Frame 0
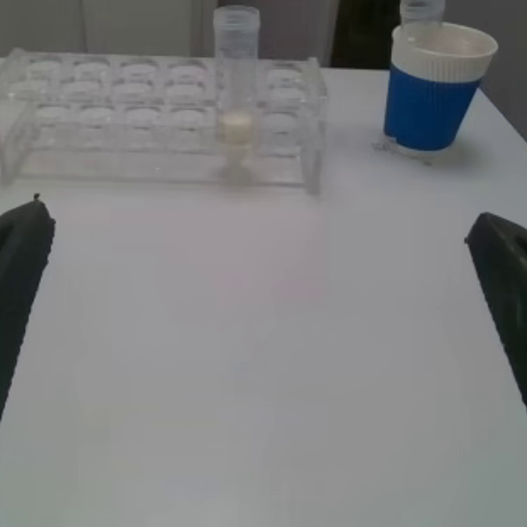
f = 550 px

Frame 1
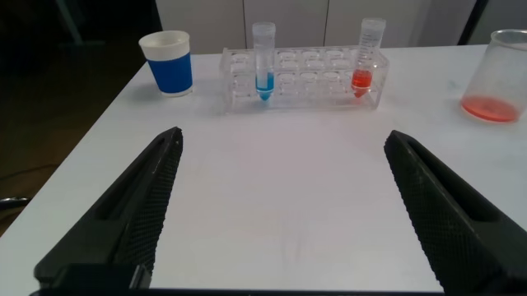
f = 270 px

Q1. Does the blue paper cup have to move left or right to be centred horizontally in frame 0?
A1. left

